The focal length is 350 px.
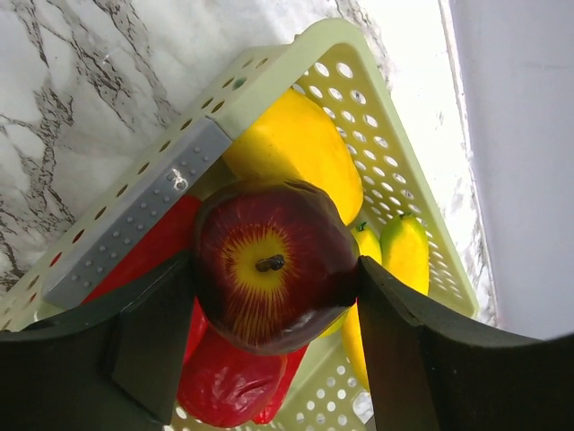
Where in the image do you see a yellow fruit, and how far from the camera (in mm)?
(291, 148), 168 mm

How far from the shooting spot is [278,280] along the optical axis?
0.118 metres

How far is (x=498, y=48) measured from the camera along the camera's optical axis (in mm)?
267

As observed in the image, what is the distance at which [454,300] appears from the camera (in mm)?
314

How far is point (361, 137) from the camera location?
18.7 cm

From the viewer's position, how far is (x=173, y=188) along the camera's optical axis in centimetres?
11.8

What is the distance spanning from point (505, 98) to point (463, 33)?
65 mm

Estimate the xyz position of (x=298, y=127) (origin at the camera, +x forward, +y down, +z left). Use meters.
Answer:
(0.167, -0.044, -0.004)

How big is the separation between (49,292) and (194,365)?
69 millimetres

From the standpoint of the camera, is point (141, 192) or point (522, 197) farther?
point (522, 197)

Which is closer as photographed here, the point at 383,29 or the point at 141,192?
the point at 141,192

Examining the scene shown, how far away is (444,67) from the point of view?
0.289 m

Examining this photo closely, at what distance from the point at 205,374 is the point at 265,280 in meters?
0.042

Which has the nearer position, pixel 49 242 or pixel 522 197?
pixel 49 242

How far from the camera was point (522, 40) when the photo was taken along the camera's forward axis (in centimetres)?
25.0

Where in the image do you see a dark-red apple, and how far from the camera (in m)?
(270, 260), 0.117 m

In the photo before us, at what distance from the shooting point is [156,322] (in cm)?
7.6

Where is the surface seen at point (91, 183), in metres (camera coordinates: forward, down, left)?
(0.178, -0.018, 0.101)

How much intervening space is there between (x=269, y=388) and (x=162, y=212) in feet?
0.455
